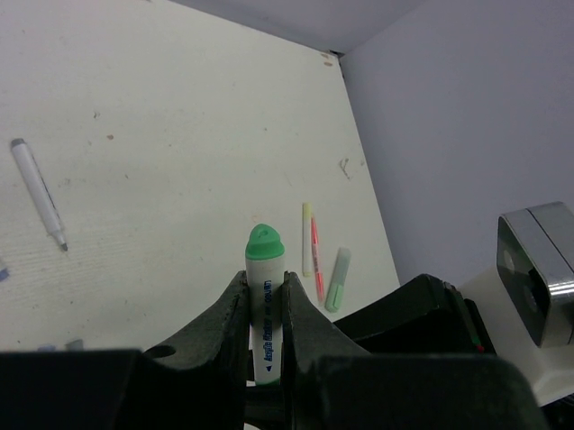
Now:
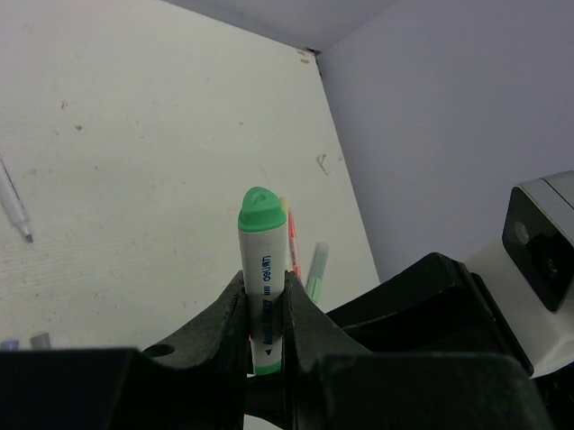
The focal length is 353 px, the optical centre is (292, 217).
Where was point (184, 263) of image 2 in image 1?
[209, 270]
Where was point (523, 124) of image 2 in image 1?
[554, 130]
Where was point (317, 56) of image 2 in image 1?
[340, 58]
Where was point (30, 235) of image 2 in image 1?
[65, 244]
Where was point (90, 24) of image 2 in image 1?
[121, 34]
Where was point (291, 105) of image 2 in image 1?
[314, 110]
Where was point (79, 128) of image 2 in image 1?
[111, 137]
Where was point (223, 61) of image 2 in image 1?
[248, 67]
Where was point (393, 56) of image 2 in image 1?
[418, 59]
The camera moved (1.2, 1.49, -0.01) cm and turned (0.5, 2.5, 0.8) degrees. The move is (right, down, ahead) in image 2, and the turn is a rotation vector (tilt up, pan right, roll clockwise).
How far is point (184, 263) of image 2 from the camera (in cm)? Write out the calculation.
In image 1: (209, 270)
Lens distortion: small
Without the rotation = (209, 270) rotated by (-0.5, -2.5, -0.8) degrees = (193, 275)
Disparity in y = 275 - 263 = 12 px
Pixels from centre = 275 - 217 = 58 px
Depth = (focal length · move down - pixels from centre · move ahead) / disparity = (353 · 1.49 - 58 · (-0.01)) / 12 = (525.97 - (-0.58)) / 12 = 526.55 / 12 = 43.9 cm
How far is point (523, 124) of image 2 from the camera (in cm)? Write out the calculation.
In image 1: (554, 130)
Lens distortion: small
Without the rotation = (554, 130) rotated by (-0.5, -2.5, -0.8) degrees = (529, 132)
Disparity in y = 132 - 124 = 8 px, too small to triangulate
Depth by eye ≈ 61.8 cm
